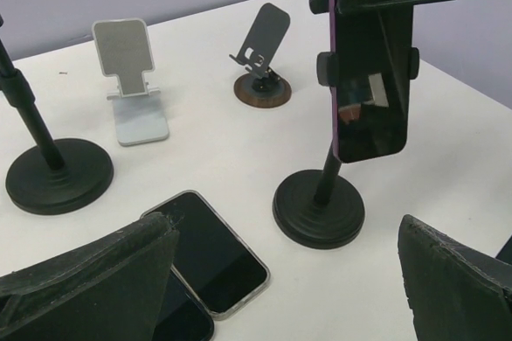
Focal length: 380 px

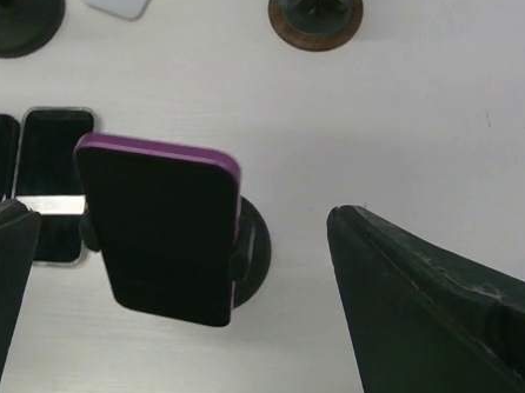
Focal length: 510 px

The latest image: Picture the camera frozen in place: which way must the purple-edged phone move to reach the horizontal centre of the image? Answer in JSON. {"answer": "right"}
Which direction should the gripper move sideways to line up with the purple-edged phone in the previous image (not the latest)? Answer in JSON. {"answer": "right"}
